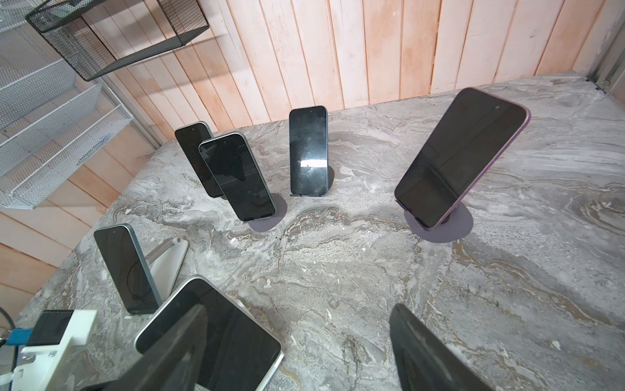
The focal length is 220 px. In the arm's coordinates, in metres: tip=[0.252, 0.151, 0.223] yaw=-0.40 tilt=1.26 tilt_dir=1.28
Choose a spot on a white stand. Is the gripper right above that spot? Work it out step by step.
White stand: pixel (166, 257)
Where the gripper would land: (357, 376)
Error right in the picture ≈ -0.335 m
Error up in the picture ≈ 0.185 m
Picture right, in the arm's axes = (cos(yaw), sin(yaw)) = (cos(-0.40), sin(-0.40)) = (0.921, -0.389)
Picture up, in the arm's axes = (-sin(yaw), cos(yaw)) = (0.389, 0.921)
Move = error right × picture right + error up × picture up = -0.335 × (0.921, -0.389) + 0.185 × (0.389, 0.921) = (-0.237, 0.301) m
Target = tip + move = (0.252, 0.151) + (-0.237, 0.301) = (0.015, 0.452) m
Distance to move = √((-0.237)² + 0.301²) = 0.383 m
Lined up (within 0.02 m)? 0.383 ≥ 0.02, so no
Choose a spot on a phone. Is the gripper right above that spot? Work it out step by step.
Phone: pixel (482, 121)
Where the gripper would land: (357, 376)
Error right in the picture ≈ 0.180 m
Error up in the picture ≈ 0.174 m
Picture right, in the arm's axes = (cos(yaw), sin(yaw)) = (cos(-0.40), sin(-0.40)) = (0.921, -0.389)
Picture up, in the arm's axes = (-sin(yaw), cos(yaw)) = (0.389, 0.921)
Move = error right × picture right + error up × picture up = 0.180 × (0.921, -0.389) + 0.174 × (0.389, 0.921) = (0.233, 0.090) m
Target = tip + move = (0.252, 0.151) + (0.233, 0.090) = (0.485, 0.241) m
Distance to move = √(0.233² + 0.090²) = 0.250 m
Lined up (within 0.02 m)? 0.250 ≥ 0.02, so no
